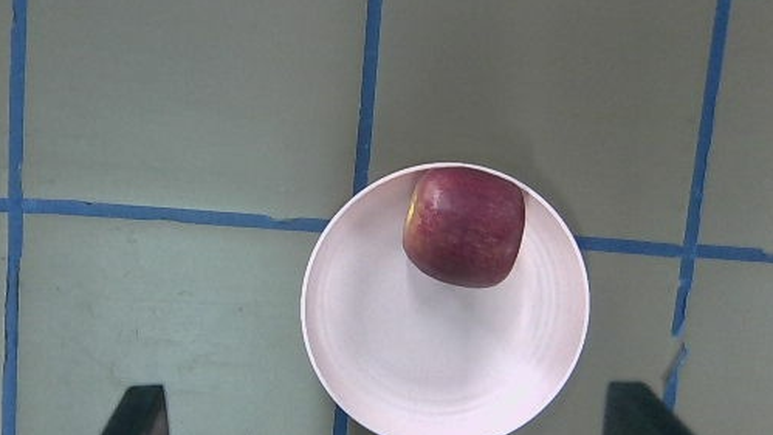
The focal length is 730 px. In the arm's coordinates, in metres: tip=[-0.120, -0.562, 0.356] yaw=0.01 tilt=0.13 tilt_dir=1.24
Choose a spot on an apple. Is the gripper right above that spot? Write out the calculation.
Apple: at (465, 222)
Spot straight below the gripper: (339, 243)
Gap right in the picture ≈ 0.074 m
Gap up in the picture ≈ 0.018 m
Picture right, in the arm's axes = (cos(yaw), sin(yaw)) = (cos(0.01), sin(0.01)) = (1.000, 0.010)
Picture up, in the arm's axes = (-sin(yaw), cos(yaw)) = (-0.010, 1.000)
Move = gap right × picture right + gap up × picture up = 0.074 × (1.000, 0.010) + 0.018 × (-0.010, 1.000) = (0.074, 0.019) m
New position = tip + move = (-0.120, -0.562) + (0.074, 0.019) = (-0.046, -0.543) m
Length of the move = √(0.074² + 0.019²) = 0.076 m
Lined up (within 0.02 m)? 0.076 ≥ 0.02, so no
